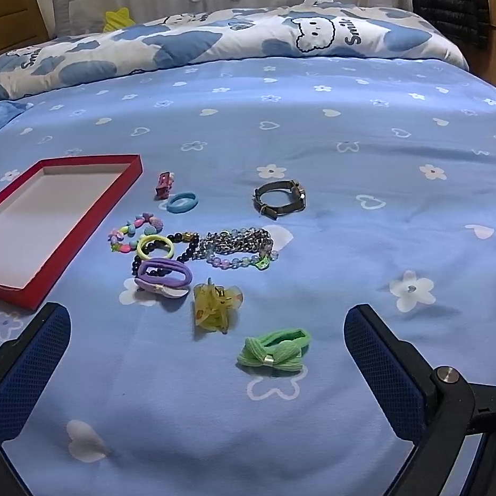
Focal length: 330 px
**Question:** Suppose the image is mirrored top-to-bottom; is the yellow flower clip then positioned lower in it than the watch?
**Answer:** No.

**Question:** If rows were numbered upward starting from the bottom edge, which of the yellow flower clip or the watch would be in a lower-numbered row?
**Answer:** The yellow flower clip.

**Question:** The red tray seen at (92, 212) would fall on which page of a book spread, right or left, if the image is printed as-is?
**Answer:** Left.

